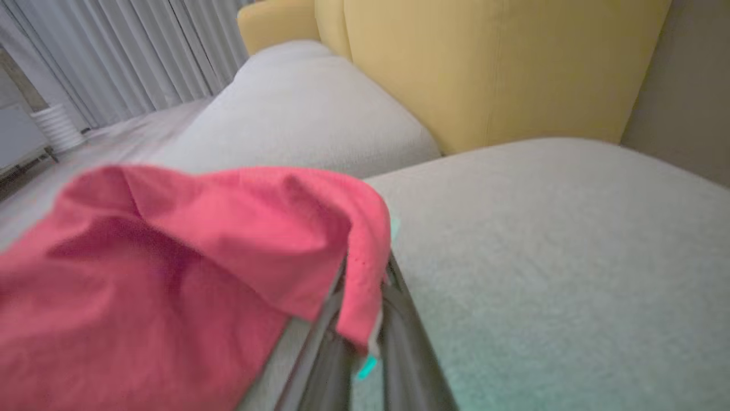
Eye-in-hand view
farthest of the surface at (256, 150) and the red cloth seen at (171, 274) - the surface at (256, 150)
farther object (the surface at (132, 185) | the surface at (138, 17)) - the surface at (138, 17)
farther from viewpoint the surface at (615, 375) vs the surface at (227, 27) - the surface at (227, 27)
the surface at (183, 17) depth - 257.1 cm
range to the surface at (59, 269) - 10.1 cm
